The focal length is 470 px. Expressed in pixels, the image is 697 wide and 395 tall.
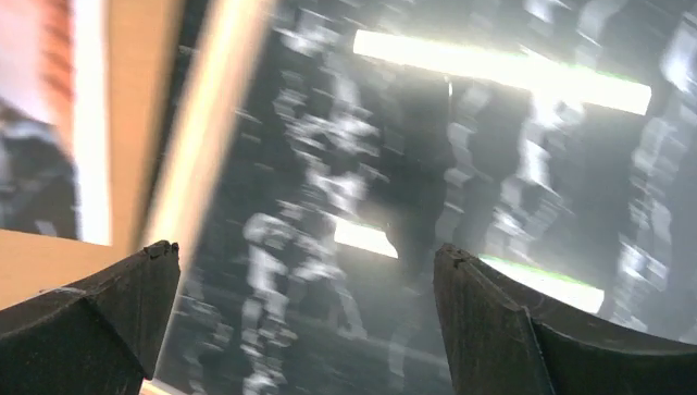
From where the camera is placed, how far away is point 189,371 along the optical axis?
11.82 inches

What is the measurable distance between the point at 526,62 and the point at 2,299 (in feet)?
1.177

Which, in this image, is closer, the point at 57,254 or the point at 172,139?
the point at 172,139

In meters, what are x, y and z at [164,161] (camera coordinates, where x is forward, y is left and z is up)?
(0.270, 0.107, 0.021)

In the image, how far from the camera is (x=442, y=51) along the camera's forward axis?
0.240 meters

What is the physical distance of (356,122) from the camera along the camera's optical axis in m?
0.253

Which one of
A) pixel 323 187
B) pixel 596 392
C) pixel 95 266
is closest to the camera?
pixel 596 392

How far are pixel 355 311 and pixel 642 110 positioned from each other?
18.1 centimetres

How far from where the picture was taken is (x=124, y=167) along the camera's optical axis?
0.904ft

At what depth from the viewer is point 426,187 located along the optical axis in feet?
0.837

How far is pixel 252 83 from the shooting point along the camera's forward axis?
0.841 feet

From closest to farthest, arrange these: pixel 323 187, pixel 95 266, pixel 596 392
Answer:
pixel 596 392 < pixel 323 187 < pixel 95 266

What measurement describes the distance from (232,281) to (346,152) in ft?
0.345

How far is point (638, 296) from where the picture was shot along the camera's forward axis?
250 millimetres

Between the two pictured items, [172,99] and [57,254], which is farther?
[57,254]

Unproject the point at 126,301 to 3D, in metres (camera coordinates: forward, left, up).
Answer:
(0.108, 0.052, -0.024)

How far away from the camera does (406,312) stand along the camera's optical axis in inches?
10.66

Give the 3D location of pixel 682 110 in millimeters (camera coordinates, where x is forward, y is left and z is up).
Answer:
(230, -159, 41)

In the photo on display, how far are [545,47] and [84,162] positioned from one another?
0.873ft

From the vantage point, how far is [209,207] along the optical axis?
0.901ft

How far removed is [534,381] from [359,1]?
0.208 metres

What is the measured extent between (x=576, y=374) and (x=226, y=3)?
0.227 m

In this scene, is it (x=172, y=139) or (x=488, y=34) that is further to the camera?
(x=172, y=139)
